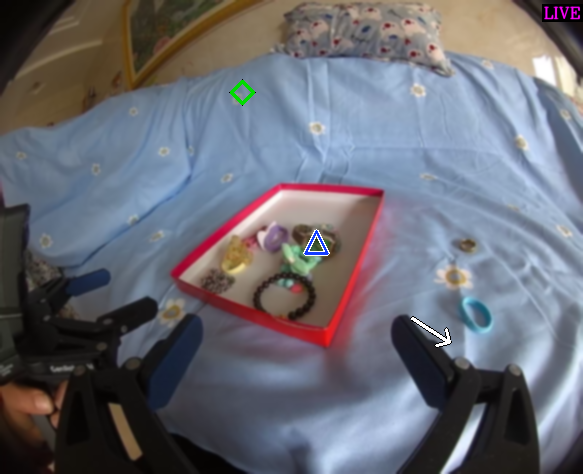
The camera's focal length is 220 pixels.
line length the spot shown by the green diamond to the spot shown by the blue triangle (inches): 26.5
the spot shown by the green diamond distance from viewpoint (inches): 24.3
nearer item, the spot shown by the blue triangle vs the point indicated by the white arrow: point indicated by the white arrow
